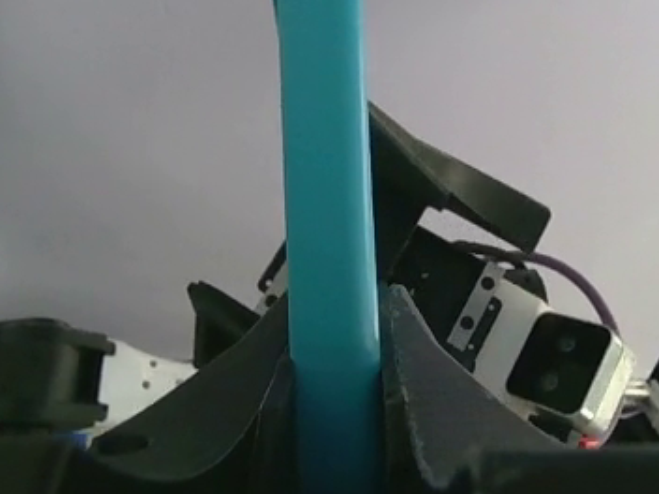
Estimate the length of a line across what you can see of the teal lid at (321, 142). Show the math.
True size ≈ 1.2 cm
Opposite edges: (284, 144), (370, 140)
Size in pixels = √((370 - 284)² + (144 - 140)²) = 86 px
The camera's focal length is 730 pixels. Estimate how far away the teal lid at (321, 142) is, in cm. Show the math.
Depth = focal length × true size / size in pixels = 730 × 1.2 / 86 = 10.2 cm
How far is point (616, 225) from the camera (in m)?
0.934
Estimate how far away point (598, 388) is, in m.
0.304
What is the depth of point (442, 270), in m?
0.334
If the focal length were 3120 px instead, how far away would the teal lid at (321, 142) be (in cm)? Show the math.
Depth = focal length × true size / size in pixels = 3120 × 1.2 / 86 = 43.5 cm
